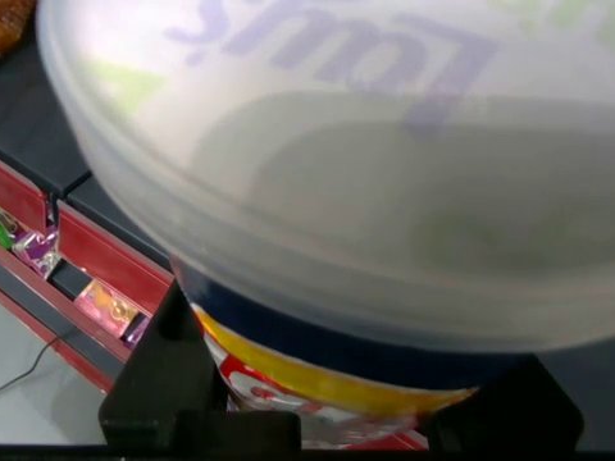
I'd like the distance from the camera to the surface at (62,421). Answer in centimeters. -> 101.4 cm
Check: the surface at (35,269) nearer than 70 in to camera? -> Yes
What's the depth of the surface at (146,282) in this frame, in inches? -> 11.2 in
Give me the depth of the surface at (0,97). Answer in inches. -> 14.4 in
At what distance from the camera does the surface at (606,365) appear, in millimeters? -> 260 mm
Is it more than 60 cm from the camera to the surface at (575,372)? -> No
